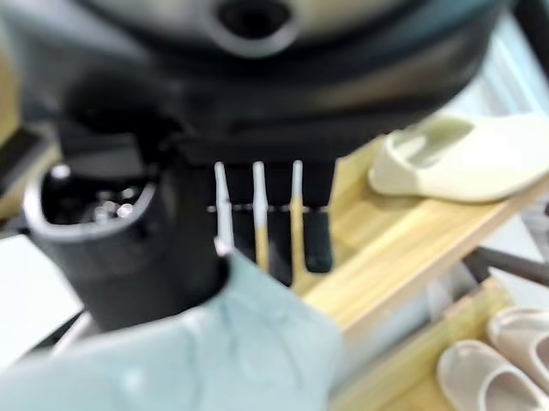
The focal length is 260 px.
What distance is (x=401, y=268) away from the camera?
230 mm

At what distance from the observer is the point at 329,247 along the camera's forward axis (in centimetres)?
13.1

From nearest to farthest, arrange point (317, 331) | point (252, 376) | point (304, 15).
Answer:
point (304, 15) → point (252, 376) → point (317, 331)

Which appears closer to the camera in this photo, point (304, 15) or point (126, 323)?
point (304, 15)

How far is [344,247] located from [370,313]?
0.122 meters

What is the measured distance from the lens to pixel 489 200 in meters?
0.203

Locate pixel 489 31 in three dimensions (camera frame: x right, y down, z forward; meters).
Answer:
(0.038, -0.033, 0.045)

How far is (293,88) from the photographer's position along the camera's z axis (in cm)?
4.7

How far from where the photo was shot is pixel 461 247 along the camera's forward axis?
20.9cm

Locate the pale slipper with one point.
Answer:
[464, 369]

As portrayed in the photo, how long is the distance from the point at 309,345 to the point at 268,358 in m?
0.015

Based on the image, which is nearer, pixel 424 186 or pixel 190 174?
pixel 190 174

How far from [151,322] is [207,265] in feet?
0.067

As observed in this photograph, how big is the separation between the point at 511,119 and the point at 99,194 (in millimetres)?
303

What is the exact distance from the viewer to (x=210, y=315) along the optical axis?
7.0 cm

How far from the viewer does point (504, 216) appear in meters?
0.204

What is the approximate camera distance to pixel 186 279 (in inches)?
2.70

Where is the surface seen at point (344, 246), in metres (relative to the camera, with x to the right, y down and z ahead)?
(0.093, 0.041, 0.338)
